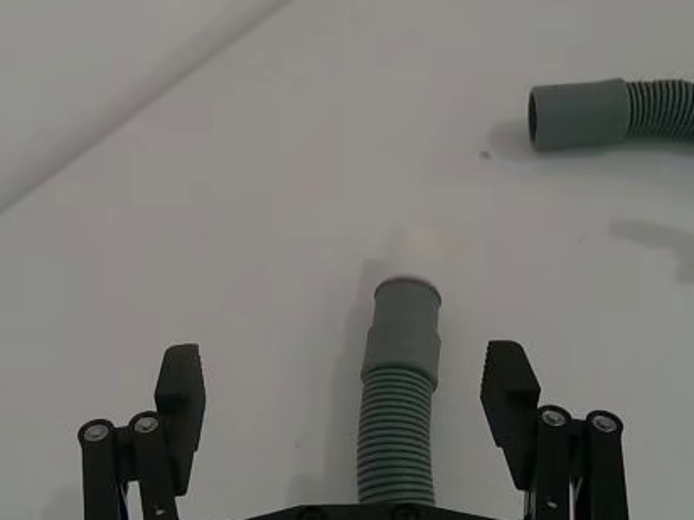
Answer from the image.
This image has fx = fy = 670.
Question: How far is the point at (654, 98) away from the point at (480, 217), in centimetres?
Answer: ~9.1 cm

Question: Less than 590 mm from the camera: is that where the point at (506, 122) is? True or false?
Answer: True

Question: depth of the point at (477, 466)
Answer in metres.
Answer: ~0.221 m

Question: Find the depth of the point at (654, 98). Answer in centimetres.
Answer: ~29.4 cm

